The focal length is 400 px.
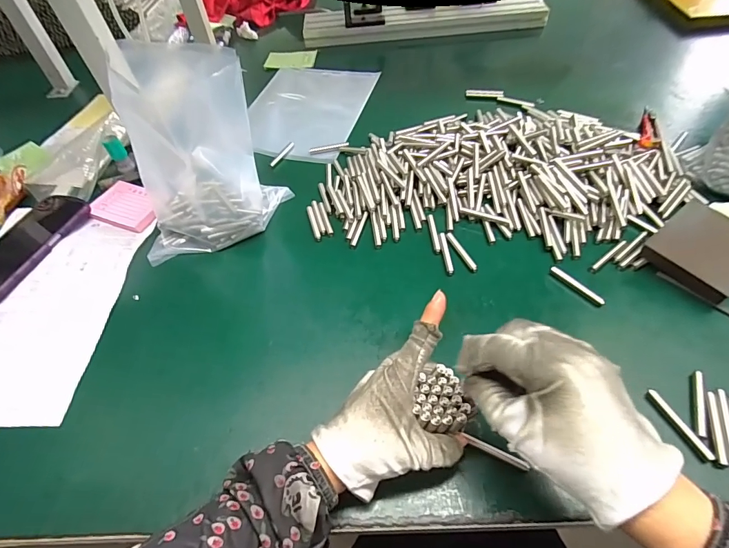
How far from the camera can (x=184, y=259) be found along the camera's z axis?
49.0 centimetres

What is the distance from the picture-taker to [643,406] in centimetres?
33.8

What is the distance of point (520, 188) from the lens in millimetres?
495

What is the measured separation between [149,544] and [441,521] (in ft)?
0.63

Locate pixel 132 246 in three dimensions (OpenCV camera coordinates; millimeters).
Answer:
(-288, -35, 499)

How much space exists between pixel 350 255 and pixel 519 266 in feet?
0.61

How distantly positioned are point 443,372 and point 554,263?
20.9 centimetres

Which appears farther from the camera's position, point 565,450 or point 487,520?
point 487,520

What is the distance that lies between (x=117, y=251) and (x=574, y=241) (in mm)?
537

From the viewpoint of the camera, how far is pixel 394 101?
2.269 ft

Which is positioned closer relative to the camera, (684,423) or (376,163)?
(684,423)

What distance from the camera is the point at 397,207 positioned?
1.639 feet

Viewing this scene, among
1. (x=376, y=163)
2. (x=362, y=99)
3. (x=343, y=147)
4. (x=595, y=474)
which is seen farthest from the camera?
(x=362, y=99)

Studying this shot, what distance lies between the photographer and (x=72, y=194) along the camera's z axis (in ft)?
1.90

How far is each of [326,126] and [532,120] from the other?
12.35 inches

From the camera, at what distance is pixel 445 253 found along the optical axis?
17.64 inches

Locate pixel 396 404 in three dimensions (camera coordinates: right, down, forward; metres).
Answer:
(0.023, 0.092, 0.285)

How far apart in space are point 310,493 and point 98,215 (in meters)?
0.48

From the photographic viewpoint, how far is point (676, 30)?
0.79 metres

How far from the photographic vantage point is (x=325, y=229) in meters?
0.49

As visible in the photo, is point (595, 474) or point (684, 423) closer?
point (595, 474)

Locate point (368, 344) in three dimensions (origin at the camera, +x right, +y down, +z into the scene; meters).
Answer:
(0.004, 0.068, 0.388)

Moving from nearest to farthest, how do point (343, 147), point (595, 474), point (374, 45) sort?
point (595, 474) < point (343, 147) < point (374, 45)
